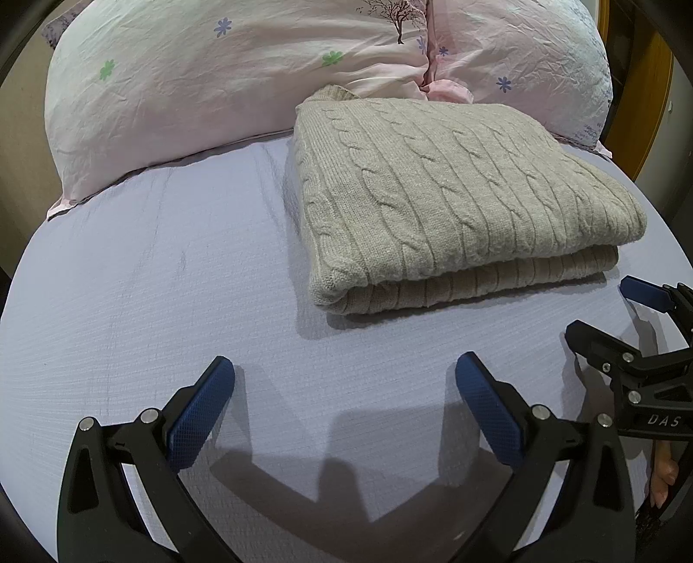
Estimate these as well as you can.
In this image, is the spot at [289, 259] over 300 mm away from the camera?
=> No
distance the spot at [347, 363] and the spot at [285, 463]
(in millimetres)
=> 51 mm
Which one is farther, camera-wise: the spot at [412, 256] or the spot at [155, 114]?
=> The spot at [155, 114]
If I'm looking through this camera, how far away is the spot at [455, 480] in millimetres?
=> 82 mm
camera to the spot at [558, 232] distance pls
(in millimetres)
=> 101 mm
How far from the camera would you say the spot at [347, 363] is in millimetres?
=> 112 mm
